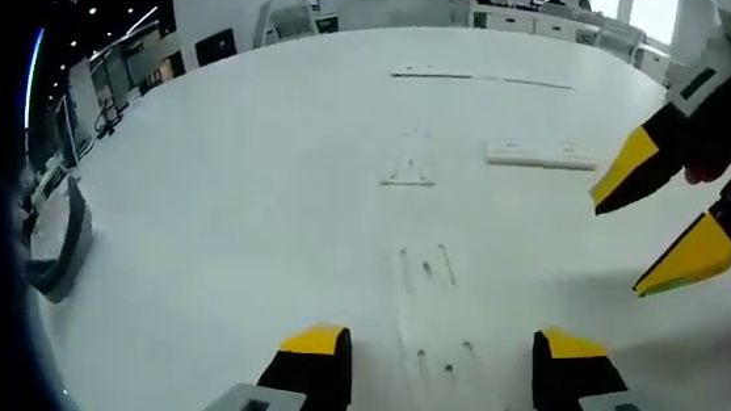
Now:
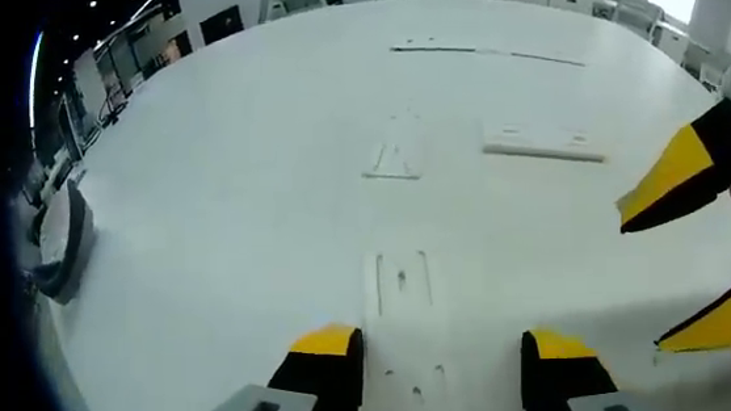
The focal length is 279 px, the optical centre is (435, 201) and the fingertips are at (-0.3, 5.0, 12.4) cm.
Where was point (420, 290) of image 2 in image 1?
[444, 278]
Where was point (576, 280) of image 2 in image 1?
[579, 268]
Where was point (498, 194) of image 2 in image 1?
[505, 198]
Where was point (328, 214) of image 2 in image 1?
[350, 216]
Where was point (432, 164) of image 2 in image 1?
[444, 174]
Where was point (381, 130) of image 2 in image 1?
[392, 146]
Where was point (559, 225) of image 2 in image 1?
[560, 221]
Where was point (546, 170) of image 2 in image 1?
[544, 177]
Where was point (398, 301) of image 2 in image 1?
[424, 288]
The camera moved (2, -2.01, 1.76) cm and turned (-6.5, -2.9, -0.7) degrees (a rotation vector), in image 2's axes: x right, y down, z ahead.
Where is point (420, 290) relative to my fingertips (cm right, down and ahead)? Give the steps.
Same point in image 1: (444, 278)
Lens distortion: small
With the camera's turn undone = (444, 278) rotated by (6.5, 2.9, 0.7) degrees = (457, 245)
Parallax in y = 245 - 290 = -45 px
Pixels from centre = 245 - 201 = 44 px
Depth = (focal length × move down - pixels from centre × move ahead) / parallax = (279 × (-2.01) - 44 × 1.76) / (-45) = (-560.79 - 77.44) / (-45) = -638.23 / (-45) = 14.2 cm
Right of the camera ≈ -0.8 cm
Down from the camera ≈ 4.7 cm
Offset = (right, down, depth) - fingertips = (-0.8, 4.7, 14.2) - (-0.3, 5.0, 12.4) = (-0.5, -0.3, 1.8) cm
Is that point where the fingertips would close? no
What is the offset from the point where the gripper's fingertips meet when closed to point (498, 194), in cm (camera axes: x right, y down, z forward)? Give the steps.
Same point in image 1: (505, 198)
Lens distortion: small
With the camera's turn undone = (505, 198) rotated by (6.5, 2.9, 0.7) degrees = (521, 167)
Parallax in y = 167 - 194 = -27 px
Pixels from centre = 167 - 201 = -34 px
Depth = (focal length × move down - pixels from centre × move ahead) / parallax = (279 × (-2.01) - (-34) × 1.76) / (-27) = (-560.79 - (-59.84)) / (-27) = -500.95 / (-27) = 18.6 cm
Right of the camera = (x - centre x) × depth / focal length = (498 - 435) × 18.6 / 279 = 4.2 cm
Down from the camera = (y - centre y) × depth / focal length = (194 - 201) × 18.6 / 279 = -0.5 cm
Offset = (right, down, depth) - fingertips = (4.2, -0.5, 18.6) - (-0.3, 5.0, 12.4) = (4.5, -5.5, 6.2) cm
Is that point where the fingertips would close? no
